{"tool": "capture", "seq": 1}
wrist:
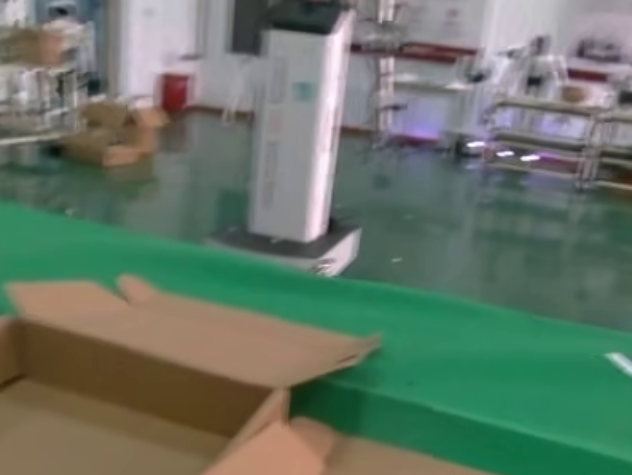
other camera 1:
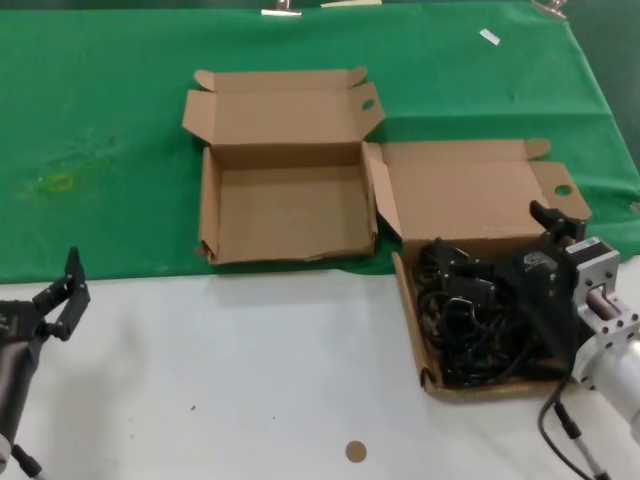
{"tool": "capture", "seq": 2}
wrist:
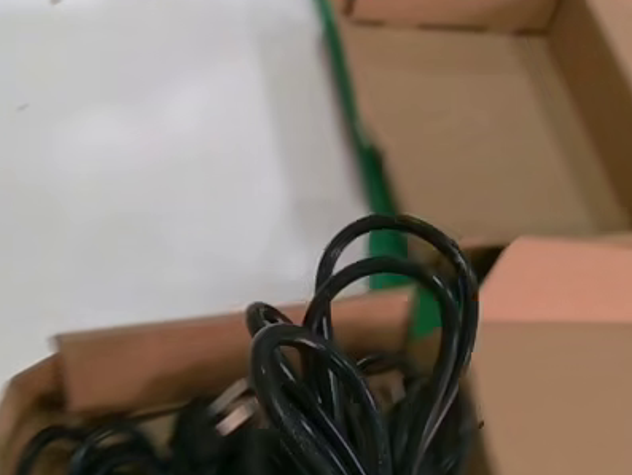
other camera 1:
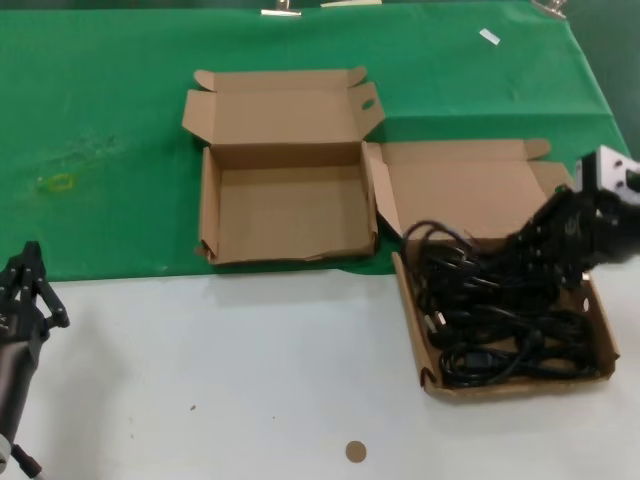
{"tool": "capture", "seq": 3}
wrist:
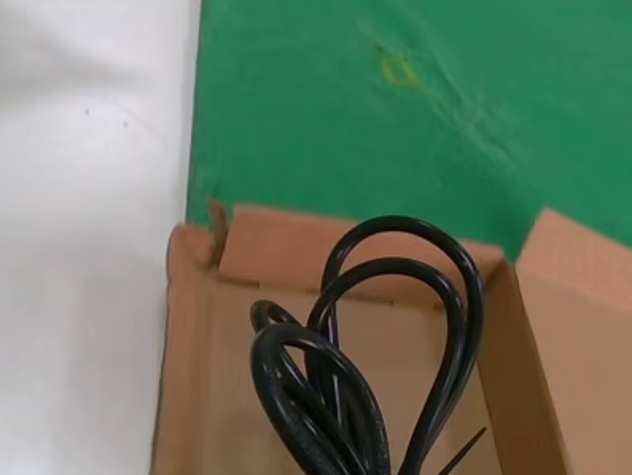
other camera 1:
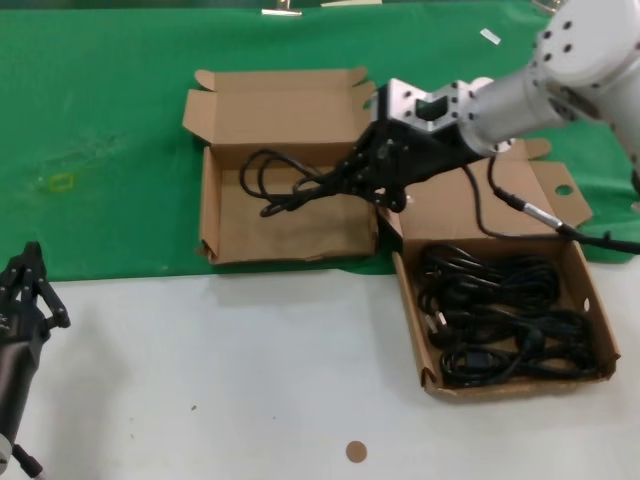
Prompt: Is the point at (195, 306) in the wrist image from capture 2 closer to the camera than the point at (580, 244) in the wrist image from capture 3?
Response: Yes

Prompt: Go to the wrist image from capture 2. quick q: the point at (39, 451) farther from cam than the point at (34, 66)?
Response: No

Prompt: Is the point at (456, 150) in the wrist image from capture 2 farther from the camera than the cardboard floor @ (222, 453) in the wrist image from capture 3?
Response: Yes

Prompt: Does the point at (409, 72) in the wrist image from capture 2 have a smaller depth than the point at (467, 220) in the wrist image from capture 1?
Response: Yes

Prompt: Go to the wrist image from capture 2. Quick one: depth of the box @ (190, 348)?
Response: 1.0 feet

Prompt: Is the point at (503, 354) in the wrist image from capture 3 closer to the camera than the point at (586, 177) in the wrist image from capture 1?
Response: Yes

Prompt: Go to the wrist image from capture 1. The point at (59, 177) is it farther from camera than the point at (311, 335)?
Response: Yes

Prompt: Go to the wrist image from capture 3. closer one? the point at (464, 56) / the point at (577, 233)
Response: The point at (577, 233)

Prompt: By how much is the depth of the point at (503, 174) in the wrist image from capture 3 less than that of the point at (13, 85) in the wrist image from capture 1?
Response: 14.7 feet

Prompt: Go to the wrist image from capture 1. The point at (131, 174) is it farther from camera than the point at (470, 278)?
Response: Yes

